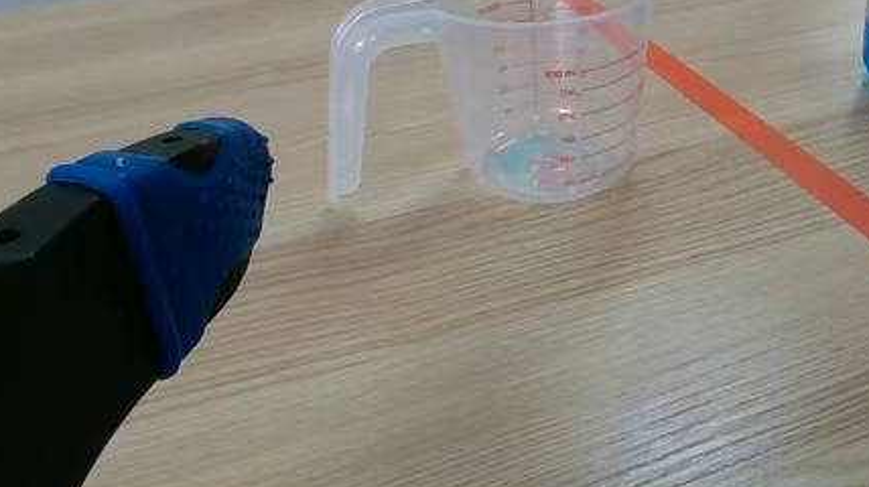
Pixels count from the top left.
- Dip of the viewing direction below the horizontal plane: 36 deg
